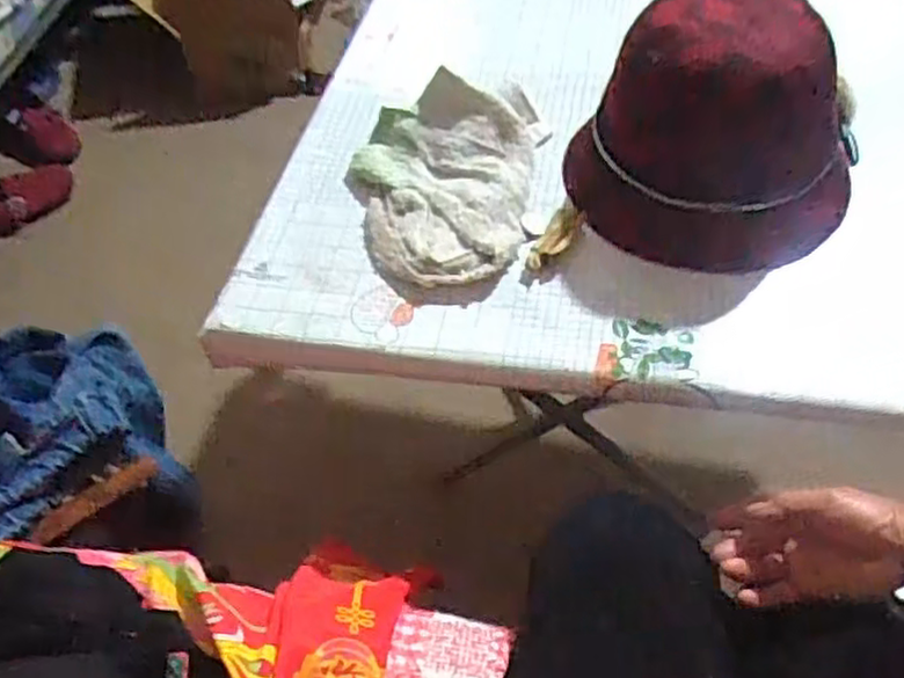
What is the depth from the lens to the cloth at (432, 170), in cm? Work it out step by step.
Opposite edges: (446, 66), (446, 298)
Physical size across the line of sight ≈ 20.1 cm
Apparent size = 298 - 66 = 232 px
Focal length ≈ 820 px
Distance from the camera = focal length · physical size / apparent size = 820 · 20.1 / 232 = 71.0 cm
